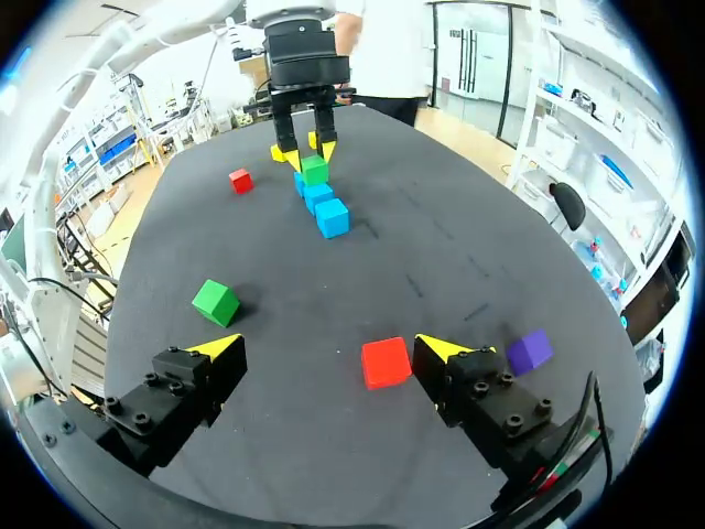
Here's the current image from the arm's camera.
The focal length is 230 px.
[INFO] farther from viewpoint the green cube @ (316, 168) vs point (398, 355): green cube @ (316, 168)
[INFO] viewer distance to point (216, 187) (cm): 37.8
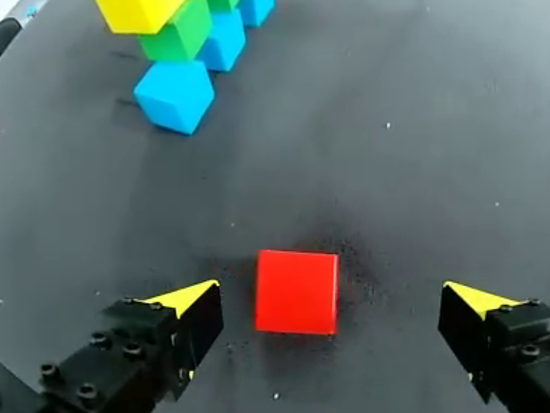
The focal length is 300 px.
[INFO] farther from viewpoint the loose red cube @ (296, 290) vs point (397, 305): point (397, 305)
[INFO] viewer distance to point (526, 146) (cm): 14.4
